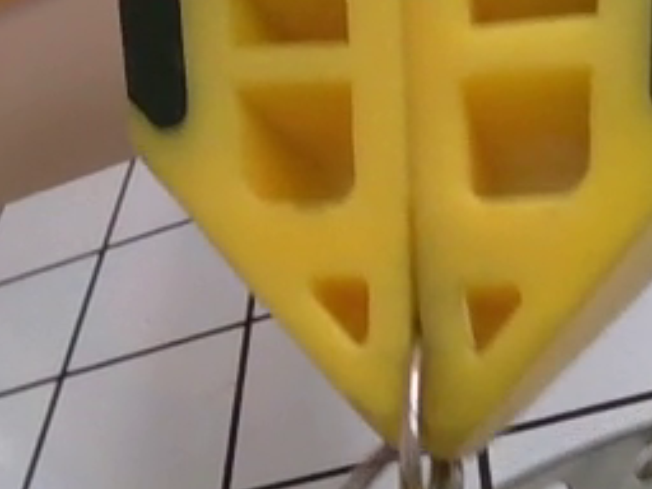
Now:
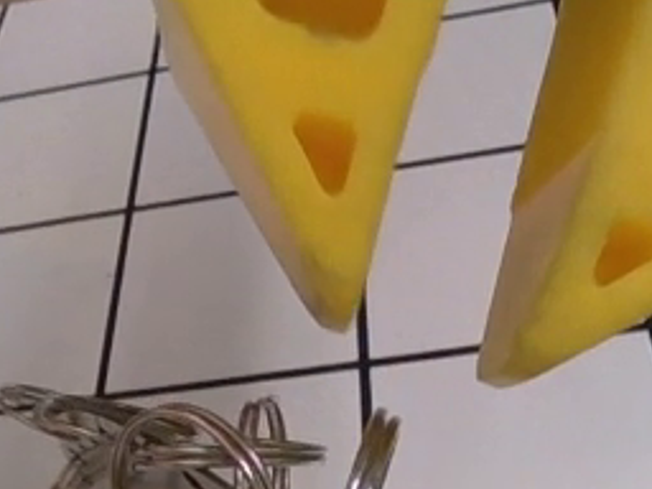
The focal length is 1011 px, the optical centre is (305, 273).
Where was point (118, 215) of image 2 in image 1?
[237, 327]
